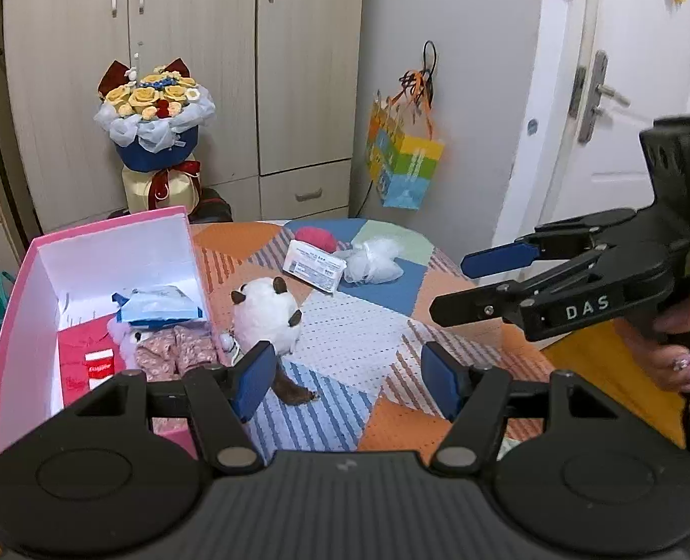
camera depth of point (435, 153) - 82.9 centimetres
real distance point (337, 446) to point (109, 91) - 81.1 centimetres
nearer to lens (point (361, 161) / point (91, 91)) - point (91, 91)
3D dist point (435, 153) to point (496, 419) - 84.3 centimetres
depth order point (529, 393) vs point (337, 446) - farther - point (337, 446)
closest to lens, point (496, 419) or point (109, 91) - point (496, 419)
